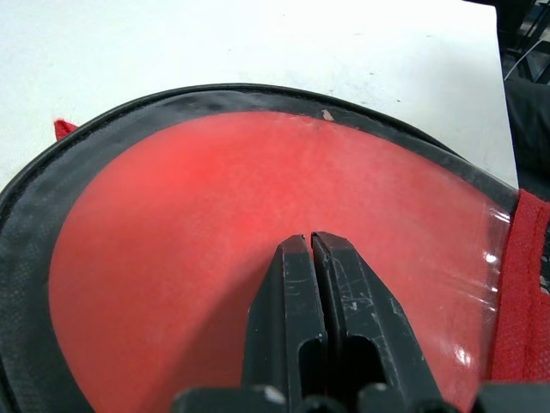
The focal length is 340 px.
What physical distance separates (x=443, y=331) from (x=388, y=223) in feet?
0.139

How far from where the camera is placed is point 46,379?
0.080 metres

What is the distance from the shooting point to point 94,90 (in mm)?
185

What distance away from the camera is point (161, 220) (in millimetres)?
114

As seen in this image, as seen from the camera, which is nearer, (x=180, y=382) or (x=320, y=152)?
(x=180, y=382)

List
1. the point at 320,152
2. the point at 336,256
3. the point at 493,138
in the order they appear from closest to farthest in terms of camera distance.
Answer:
the point at 336,256, the point at 320,152, the point at 493,138

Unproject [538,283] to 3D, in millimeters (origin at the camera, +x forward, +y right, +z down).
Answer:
(116, 93, 26)

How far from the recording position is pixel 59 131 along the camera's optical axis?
15.9cm

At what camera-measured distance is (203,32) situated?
0.824 feet

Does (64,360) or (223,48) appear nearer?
(64,360)

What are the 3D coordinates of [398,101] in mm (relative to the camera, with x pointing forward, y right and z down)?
(221, 82, -71)

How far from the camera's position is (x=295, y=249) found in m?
0.086

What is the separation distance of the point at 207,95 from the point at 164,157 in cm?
3.9

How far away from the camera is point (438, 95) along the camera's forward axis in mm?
232

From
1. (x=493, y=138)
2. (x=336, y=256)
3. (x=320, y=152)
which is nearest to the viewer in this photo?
(x=336, y=256)

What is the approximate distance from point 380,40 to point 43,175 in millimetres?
273

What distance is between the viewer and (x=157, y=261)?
0.104m

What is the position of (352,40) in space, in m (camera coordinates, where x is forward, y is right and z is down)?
(0.275, 0.065, -0.139)

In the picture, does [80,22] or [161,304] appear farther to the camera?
[80,22]

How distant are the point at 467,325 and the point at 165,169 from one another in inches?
4.61

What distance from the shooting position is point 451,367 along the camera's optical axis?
9.7cm

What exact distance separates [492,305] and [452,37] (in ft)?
0.936

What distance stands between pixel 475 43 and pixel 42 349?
1.228 feet
